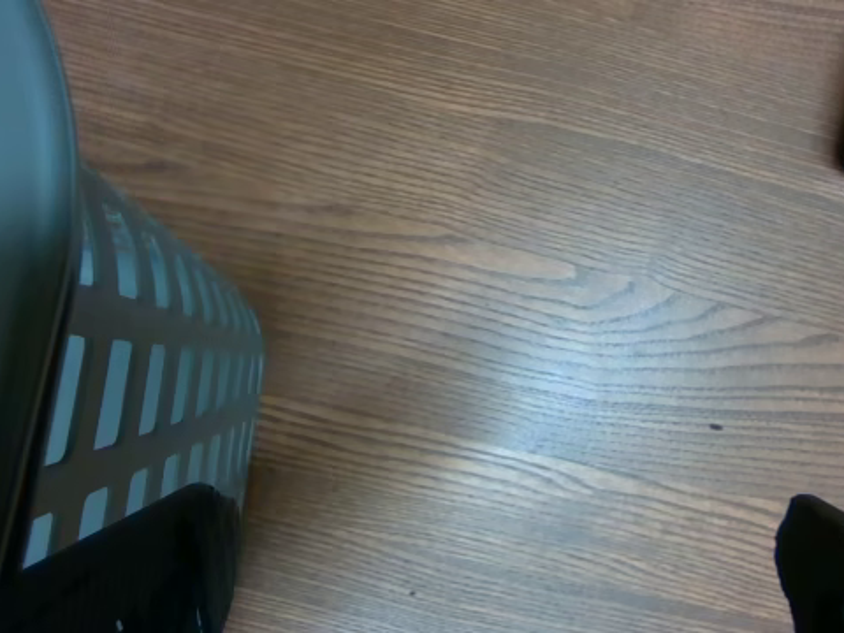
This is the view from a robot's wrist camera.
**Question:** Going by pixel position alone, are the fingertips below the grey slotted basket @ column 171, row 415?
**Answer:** yes

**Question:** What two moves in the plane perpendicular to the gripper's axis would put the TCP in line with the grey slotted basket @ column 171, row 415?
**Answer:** 11.1 centimeters to the left / 4.1 centimeters down

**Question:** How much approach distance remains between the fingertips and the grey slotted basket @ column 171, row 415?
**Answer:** about 8.6 centimeters

